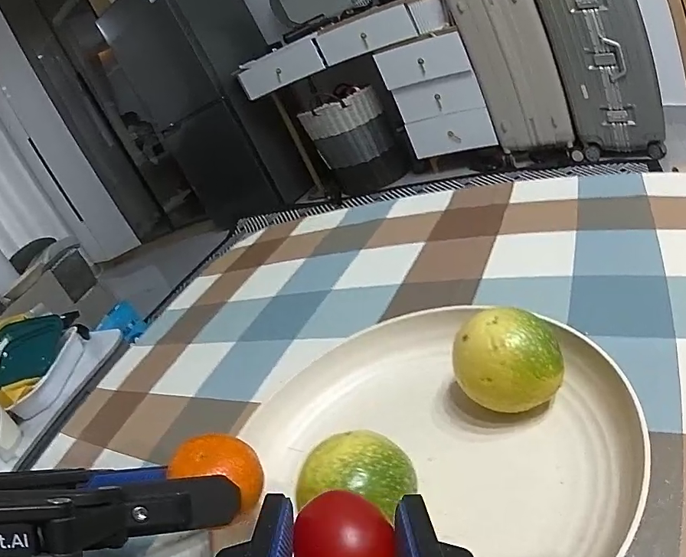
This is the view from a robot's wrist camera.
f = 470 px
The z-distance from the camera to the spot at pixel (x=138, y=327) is 52.1 in.
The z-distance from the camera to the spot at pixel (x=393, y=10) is 62.0 in.
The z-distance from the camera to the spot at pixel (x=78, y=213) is 125.4 in.
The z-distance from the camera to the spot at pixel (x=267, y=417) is 9.7 in.
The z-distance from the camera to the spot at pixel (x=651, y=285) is 9.9 in.
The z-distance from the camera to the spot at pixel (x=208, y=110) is 83.7 in.
